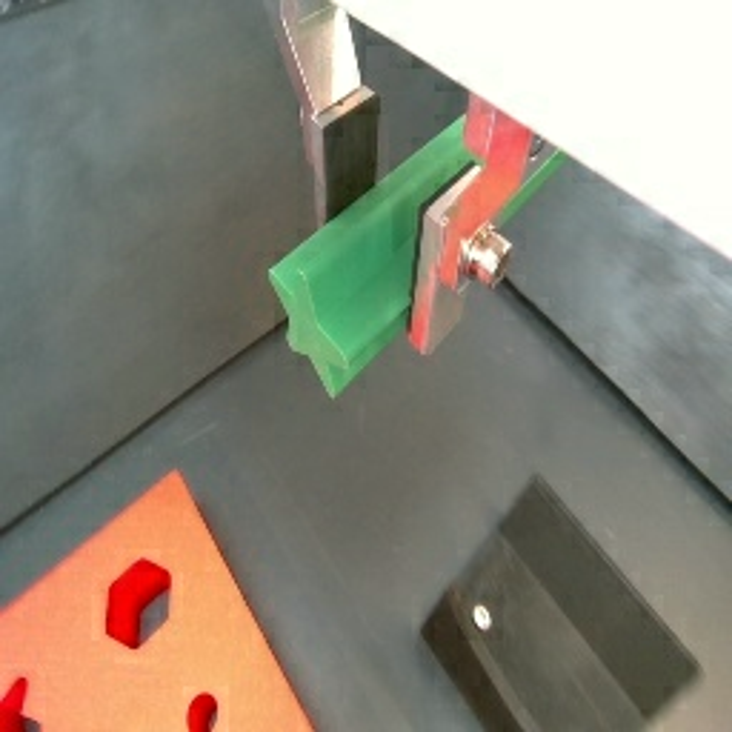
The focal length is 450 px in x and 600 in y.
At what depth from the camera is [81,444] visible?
1.020 ft

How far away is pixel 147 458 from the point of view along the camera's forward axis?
0.326 meters

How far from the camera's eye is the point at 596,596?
0.913ft

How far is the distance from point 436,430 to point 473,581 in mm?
90

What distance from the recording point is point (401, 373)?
0.372 metres

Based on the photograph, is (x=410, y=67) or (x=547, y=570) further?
(x=410, y=67)

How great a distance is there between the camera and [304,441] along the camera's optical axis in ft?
1.113

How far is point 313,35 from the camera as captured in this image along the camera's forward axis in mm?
121

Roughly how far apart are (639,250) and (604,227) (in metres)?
0.030

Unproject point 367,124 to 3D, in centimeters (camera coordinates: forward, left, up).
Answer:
(14.1, -0.3, 5.8)

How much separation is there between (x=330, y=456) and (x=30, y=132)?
252mm

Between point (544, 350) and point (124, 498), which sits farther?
point (544, 350)

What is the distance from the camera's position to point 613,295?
37.0 cm

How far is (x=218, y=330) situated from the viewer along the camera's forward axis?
352mm

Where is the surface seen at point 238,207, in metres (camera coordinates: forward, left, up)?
(0.349, 0.093, 0.095)

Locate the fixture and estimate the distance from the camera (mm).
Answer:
[559, 633], 284 mm

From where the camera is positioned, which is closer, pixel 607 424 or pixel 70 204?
pixel 70 204

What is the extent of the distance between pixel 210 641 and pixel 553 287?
338mm
